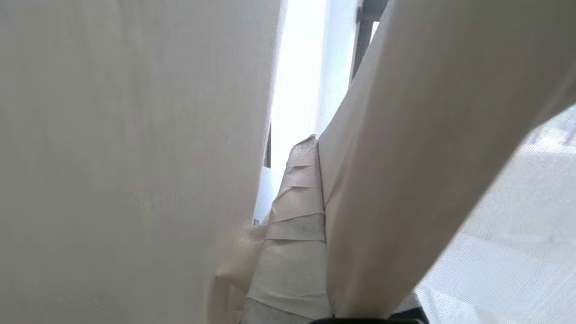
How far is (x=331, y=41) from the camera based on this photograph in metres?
1.55

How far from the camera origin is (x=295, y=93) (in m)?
1.50

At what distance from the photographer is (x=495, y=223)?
1260 millimetres

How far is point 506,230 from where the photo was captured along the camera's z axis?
1271 mm

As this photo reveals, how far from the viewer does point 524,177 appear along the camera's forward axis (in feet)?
3.86

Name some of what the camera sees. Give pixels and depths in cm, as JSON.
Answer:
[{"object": "black frame bar", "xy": [369, 18], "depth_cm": 146.5}]

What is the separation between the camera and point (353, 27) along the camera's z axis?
151.0 cm

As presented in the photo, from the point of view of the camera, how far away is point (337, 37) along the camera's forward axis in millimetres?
1541

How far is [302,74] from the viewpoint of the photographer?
1504 millimetres
